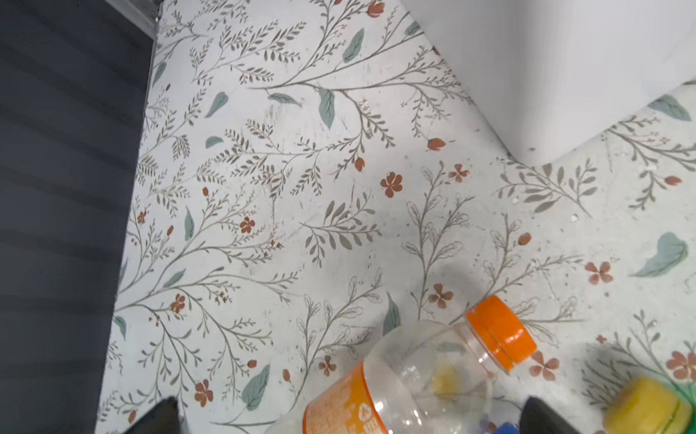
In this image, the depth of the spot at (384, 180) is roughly 24.8cm.
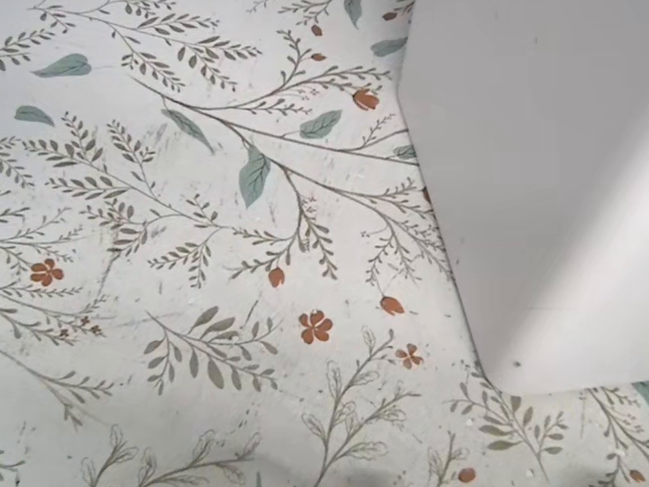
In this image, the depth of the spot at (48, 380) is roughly 28.0cm.
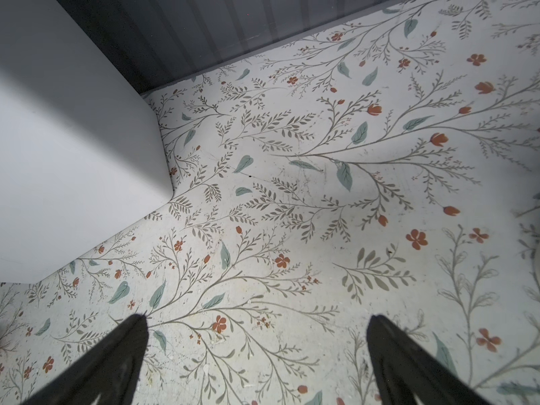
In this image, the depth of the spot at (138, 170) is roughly 25.9cm.
